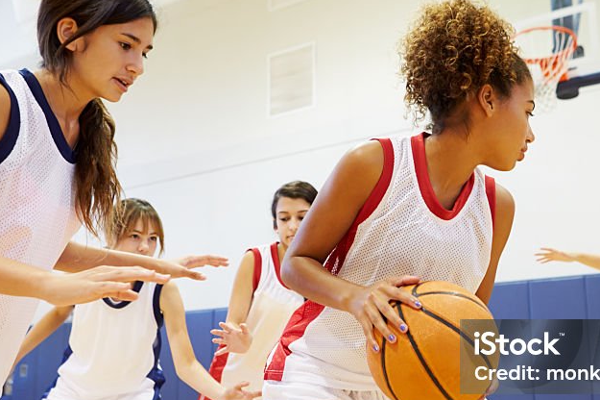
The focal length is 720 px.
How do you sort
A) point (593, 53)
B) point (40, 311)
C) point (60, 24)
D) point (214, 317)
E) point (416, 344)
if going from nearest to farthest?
point (416, 344)
point (60, 24)
point (593, 53)
point (214, 317)
point (40, 311)

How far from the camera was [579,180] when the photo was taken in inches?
253

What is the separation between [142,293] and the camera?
338 cm

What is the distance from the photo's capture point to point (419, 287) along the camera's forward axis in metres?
1.50

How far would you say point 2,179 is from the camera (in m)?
1.48

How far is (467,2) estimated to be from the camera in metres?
1.85

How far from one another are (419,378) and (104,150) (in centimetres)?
89

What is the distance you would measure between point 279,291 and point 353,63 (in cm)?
539

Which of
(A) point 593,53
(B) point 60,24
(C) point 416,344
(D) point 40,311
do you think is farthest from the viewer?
(D) point 40,311

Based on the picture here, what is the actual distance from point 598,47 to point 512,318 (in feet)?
7.75

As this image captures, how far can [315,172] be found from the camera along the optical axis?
315 inches

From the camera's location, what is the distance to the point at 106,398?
310 centimetres

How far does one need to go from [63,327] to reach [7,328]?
8.58m

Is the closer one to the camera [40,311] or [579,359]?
[579,359]

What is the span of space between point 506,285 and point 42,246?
5368 mm

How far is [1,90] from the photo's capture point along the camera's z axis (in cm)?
150

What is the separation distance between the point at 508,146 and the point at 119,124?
881 centimetres

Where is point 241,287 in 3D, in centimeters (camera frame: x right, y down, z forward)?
(-24, 36, 297)

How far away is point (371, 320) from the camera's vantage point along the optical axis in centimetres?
141

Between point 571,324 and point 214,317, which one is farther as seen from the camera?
point 214,317

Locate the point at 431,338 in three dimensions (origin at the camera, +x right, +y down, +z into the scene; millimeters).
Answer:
(260, 274, 1404)

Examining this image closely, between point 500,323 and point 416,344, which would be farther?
point 500,323

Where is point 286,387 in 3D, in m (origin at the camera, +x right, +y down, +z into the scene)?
(-0.03, 0.43, 1.64)
